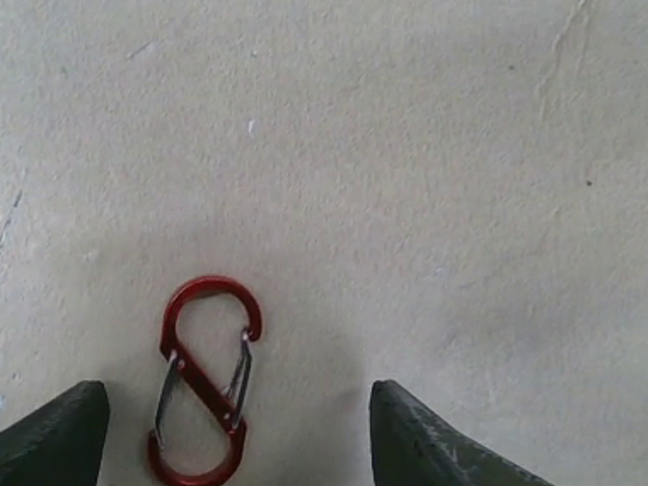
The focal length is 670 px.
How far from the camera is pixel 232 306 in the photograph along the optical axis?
152 millimetres

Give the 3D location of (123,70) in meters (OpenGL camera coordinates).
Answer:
(-0.044, 0.037, -0.144)

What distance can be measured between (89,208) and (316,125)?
5.4 centimetres

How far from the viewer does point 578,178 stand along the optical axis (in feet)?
0.551

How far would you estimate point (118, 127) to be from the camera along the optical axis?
0.473 feet

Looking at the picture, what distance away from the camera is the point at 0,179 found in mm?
140

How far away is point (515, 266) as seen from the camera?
166mm

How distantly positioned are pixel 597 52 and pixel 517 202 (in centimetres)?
4.0

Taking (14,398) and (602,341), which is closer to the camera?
(14,398)

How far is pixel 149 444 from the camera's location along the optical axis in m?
0.149

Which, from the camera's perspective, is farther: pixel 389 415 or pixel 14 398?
pixel 14 398

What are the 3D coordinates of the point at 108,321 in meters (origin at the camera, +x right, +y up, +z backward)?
(-0.049, -0.018, -0.146)

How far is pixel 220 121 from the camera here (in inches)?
5.86

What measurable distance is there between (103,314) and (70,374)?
0.016 m

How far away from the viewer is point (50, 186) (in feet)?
0.466

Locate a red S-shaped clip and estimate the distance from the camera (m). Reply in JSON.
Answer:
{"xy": [205, 384], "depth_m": 0.151}

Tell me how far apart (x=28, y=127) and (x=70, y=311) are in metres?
0.041

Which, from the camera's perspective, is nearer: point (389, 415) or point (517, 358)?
point (389, 415)
